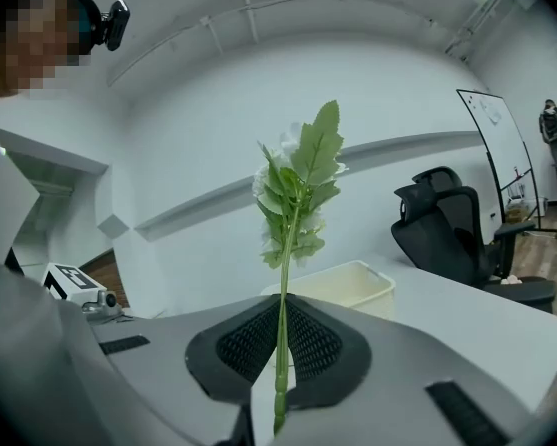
z offset the spot at pixel (170, 308) from the spot at pixel (368, 255): 31.3 cm
the spot at pixel (196, 258) camera distance: 116.0 cm
est. distance the spot at pixel (196, 258) to the spot at pixel (381, 142): 174.2 cm
depth at the spot at pixel (245, 91): 98.6 cm
the spot at pixel (368, 255) to the spot at pixel (397, 256) straight line: 40.4 cm
point-to-point distance the spot at pixel (187, 206)–the spot at pixel (245, 91): 105.3 cm
the spot at pixel (381, 142) depth estimate: 92.8 cm
the spot at pixel (187, 206) camera depth: 110.3 cm
